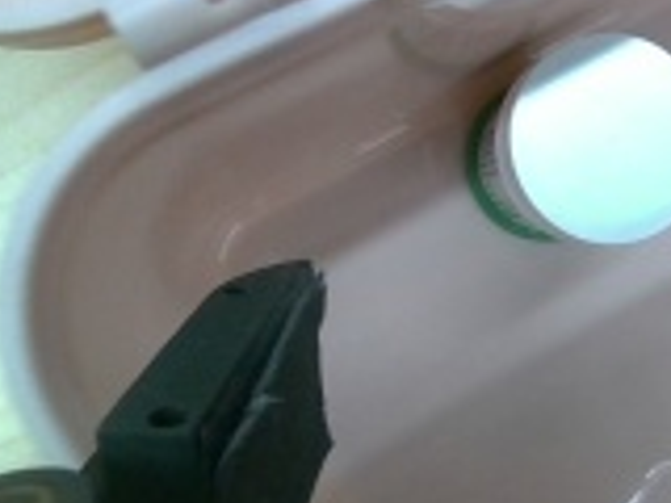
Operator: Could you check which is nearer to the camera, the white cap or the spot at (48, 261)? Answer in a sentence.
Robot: Out of the white cap and the spot at (48, 261), closest to the camera is the spot at (48, 261).
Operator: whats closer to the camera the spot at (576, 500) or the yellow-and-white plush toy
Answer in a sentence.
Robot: I can't tell, because I don't see any yellow-and-white plush toy.
